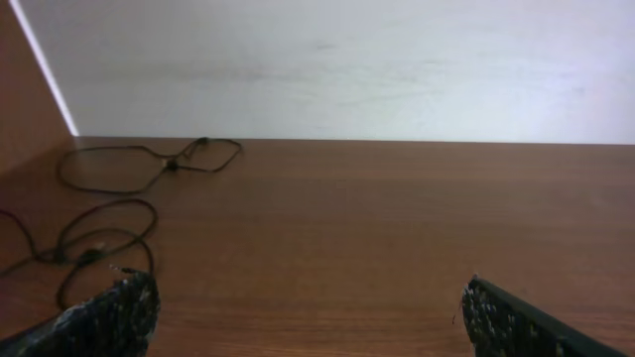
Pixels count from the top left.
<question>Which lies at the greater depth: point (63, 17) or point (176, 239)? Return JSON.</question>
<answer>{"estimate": "point (63, 17)"}</answer>
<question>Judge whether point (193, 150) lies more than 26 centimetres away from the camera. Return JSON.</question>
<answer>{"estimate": true}</answer>
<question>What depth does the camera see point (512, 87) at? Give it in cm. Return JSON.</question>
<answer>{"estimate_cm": 55.6}</answer>
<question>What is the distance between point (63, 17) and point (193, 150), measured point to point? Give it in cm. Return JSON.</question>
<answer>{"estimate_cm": 31.4}</answer>
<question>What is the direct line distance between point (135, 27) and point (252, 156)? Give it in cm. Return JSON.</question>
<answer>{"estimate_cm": 30.1}</answer>
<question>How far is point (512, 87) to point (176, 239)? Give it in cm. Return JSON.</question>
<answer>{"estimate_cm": 58.2}</answer>
